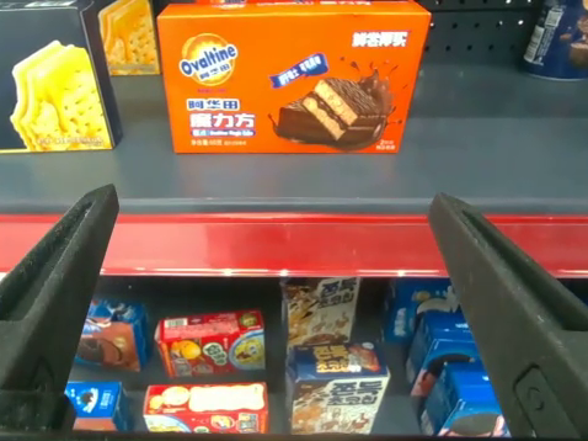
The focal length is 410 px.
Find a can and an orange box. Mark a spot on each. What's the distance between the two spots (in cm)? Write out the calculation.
Can: at (578, 22), depth ≈ 39.7 cm
Orange box: at (288, 74), depth ≈ 27.5 cm
Difference across the image ≈ 31.2 cm
Depth difference = 39.7 - 27.5 = 12.2 cm
Total distance = √(difference across the image² + depth difference²) = √(31.2² + 12.2²) = 33.5 cm
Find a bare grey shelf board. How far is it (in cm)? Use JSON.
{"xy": [518, 143], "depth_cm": 32.8}
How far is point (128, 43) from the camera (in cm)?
43.9
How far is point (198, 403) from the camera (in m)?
0.48
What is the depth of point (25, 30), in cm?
27.1
